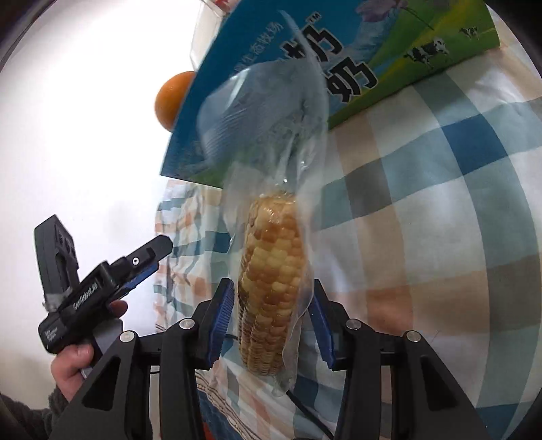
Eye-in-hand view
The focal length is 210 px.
- the vacuum-packed corn cob located at (271,281) behind point (209,331) (depth): 27mm
- viewer distance to point (336,313): 87mm
- point (335,129) to point (266,268) depth separation: 40mm
- line length the vacuum-packed corn cob located at (271,281) to point (209,331): 41mm
